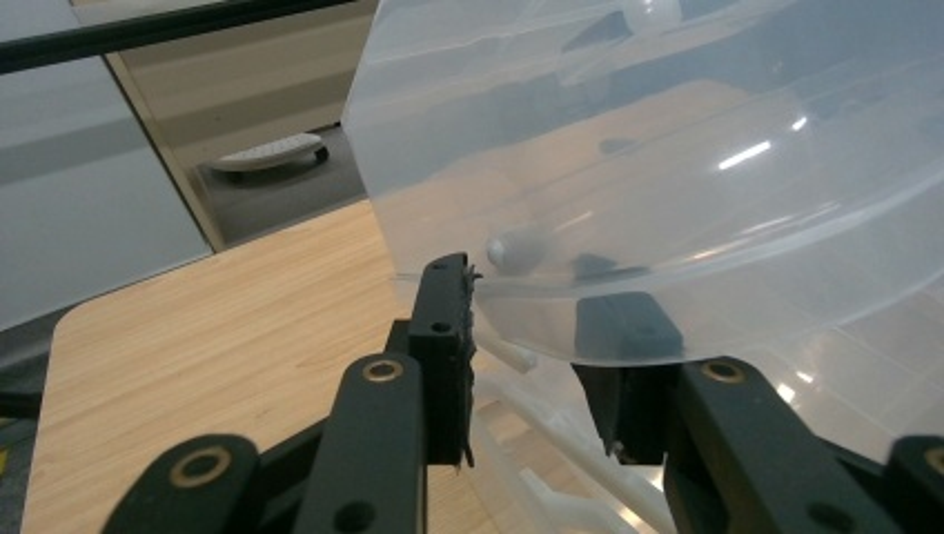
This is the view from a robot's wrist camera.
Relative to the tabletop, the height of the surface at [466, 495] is 0 mm.
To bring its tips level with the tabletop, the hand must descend 187 mm.
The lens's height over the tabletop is 252 mm.
